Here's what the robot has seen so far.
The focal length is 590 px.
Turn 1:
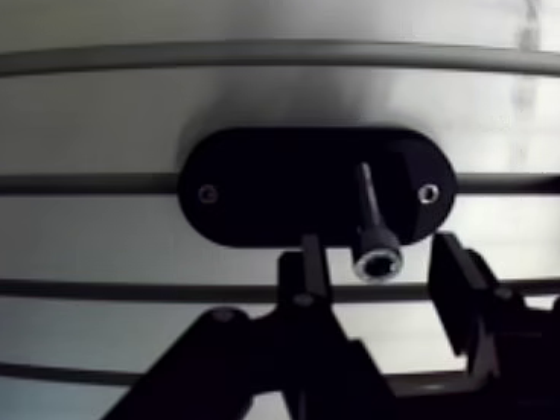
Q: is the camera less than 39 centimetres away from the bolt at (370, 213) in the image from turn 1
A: Yes.
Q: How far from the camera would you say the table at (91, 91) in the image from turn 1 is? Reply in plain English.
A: Looks like 20.8 centimetres.
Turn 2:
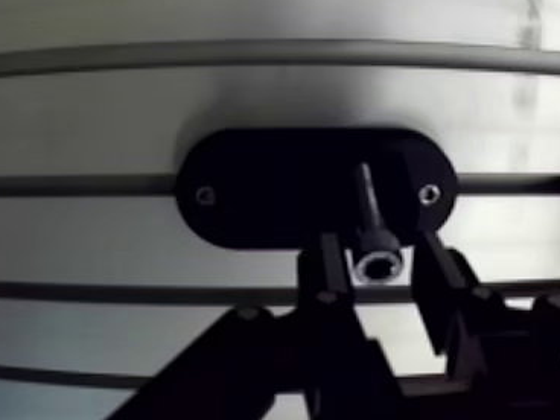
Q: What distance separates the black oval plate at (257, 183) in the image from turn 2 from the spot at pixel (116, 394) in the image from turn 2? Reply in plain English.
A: Close to 13.5 centimetres.
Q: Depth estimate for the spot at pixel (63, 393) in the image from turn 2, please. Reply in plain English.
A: 26.5 centimetres, roughly.
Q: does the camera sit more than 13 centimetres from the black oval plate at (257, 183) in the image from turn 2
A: Yes.
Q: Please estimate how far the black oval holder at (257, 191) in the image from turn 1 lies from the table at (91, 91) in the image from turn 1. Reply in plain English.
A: It comes to 7.3 centimetres.
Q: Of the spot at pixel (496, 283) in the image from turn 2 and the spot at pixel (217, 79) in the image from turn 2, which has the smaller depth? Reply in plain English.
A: The spot at pixel (217, 79) in the image from turn 2 is closest.
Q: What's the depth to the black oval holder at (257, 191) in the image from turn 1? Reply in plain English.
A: That's 21.1 centimetres.
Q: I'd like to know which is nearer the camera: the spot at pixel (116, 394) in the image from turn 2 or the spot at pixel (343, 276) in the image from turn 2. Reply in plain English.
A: Pretty sure it's the spot at pixel (343, 276) in the image from turn 2.
